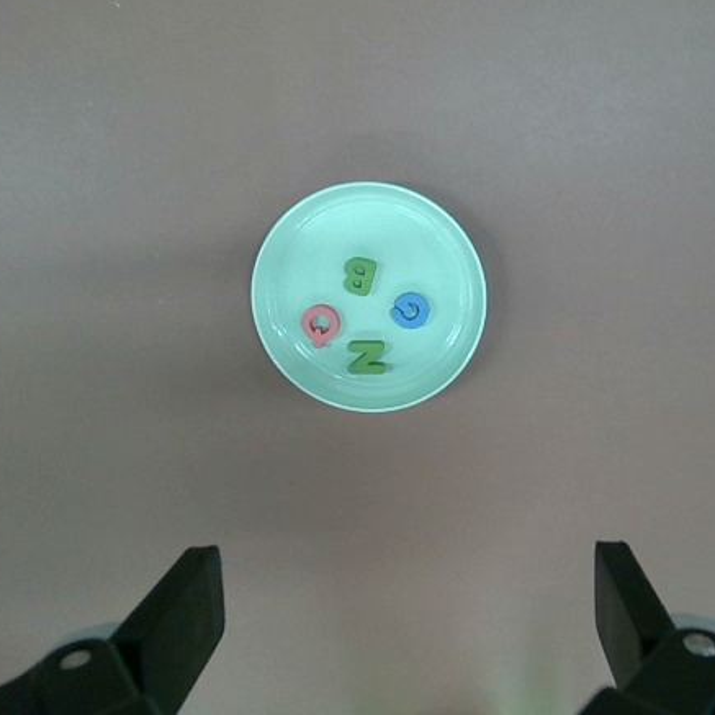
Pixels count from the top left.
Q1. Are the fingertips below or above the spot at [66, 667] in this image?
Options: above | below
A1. above

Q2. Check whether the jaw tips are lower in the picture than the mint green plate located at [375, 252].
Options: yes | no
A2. yes

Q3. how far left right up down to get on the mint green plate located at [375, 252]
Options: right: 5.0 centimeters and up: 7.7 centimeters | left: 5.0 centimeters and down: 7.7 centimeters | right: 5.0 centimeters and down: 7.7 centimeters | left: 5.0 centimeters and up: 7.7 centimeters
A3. left: 5.0 centimeters and up: 7.7 centimeters

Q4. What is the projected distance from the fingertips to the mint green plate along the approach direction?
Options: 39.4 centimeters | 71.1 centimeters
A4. 39.4 centimeters

